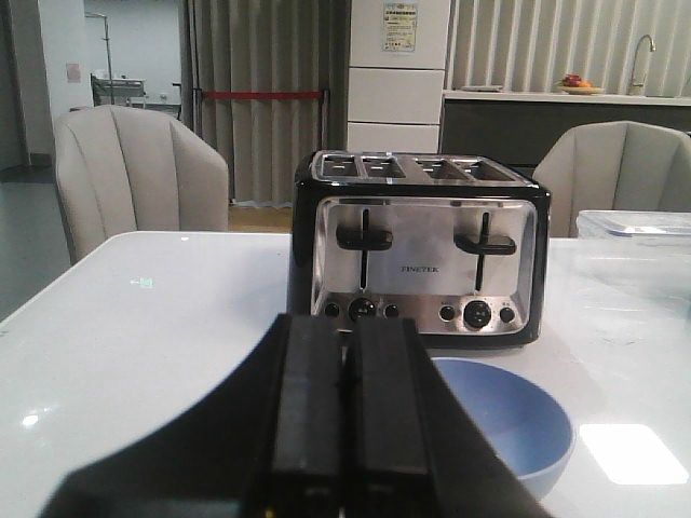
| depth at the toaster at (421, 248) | 52 cm |
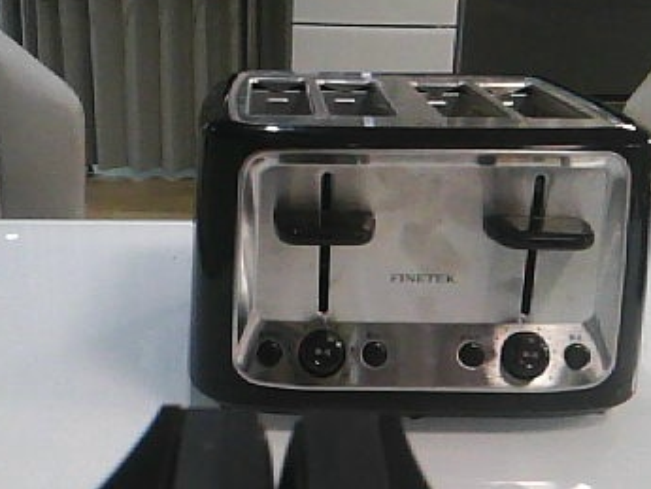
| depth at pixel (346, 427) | 11 cm |
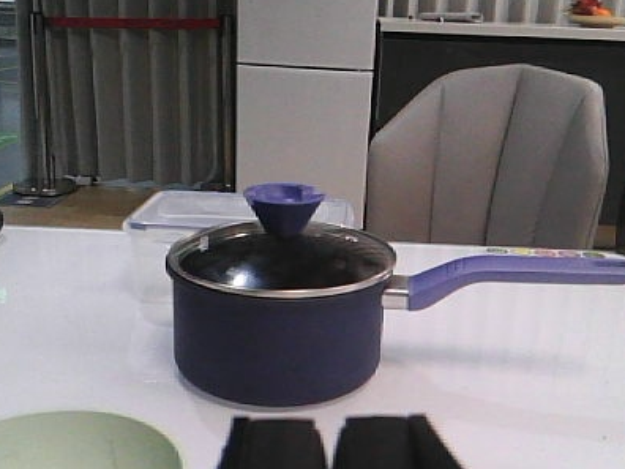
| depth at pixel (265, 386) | 54 cm |
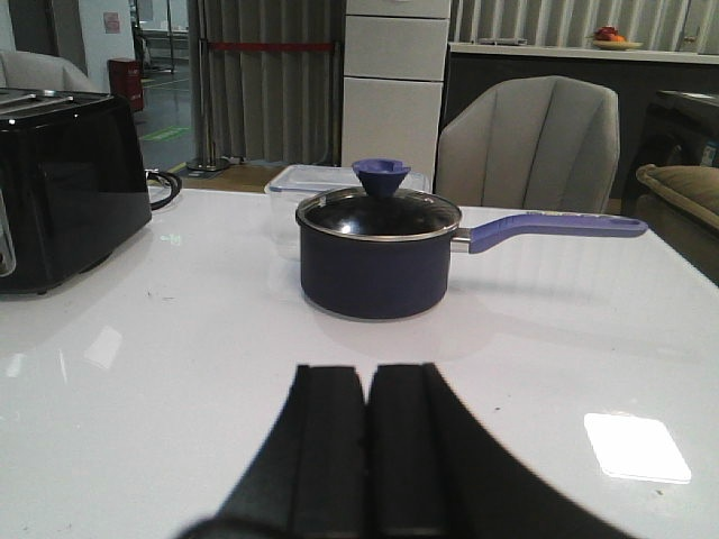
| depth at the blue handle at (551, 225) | 54 cm |
